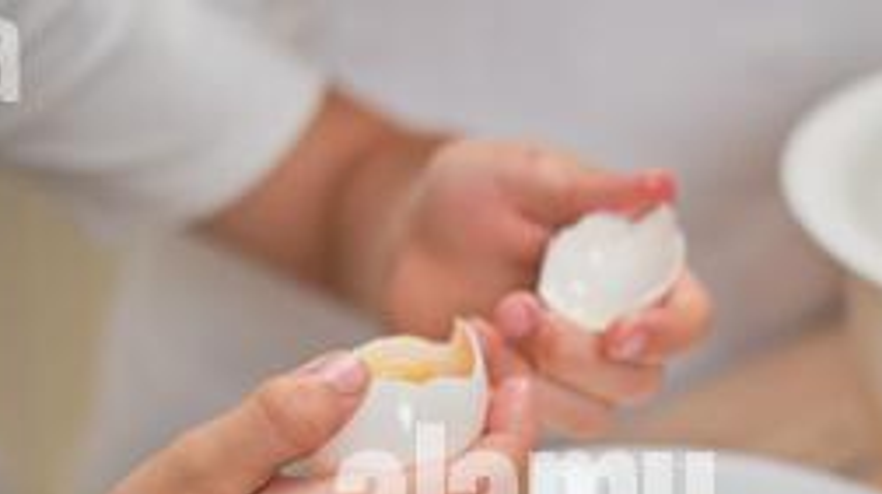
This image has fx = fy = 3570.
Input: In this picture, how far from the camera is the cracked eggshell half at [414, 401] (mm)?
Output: Somewhere near 761 millimeters.
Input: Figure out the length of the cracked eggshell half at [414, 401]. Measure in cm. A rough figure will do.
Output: Estimated 4 centimeters.
